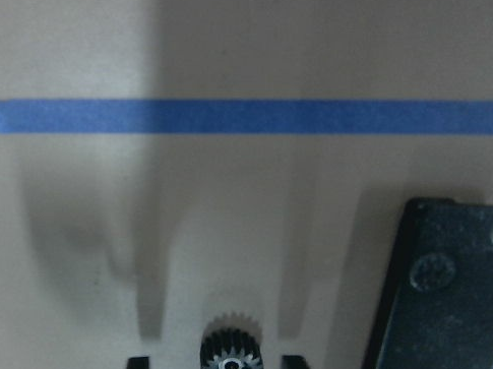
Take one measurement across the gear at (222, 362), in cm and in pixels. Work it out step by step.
True size ≈ 2.2 cm
Endpoints: (200, 362), (262, 362)
Size in pixels = 262 - 200 = 62 px
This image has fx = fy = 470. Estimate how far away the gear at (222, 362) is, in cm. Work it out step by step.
Depth = focal length × true size / size in pixels = 470 × 2.2 / 62 = 16.7 cm
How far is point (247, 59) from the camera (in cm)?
12.9
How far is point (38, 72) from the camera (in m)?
0.13
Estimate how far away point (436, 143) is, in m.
0.14
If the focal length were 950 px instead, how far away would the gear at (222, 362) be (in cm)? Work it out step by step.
Depth = focal length × true size / size in pixels = 950 × 2.2 / 62 = 33.7 cm
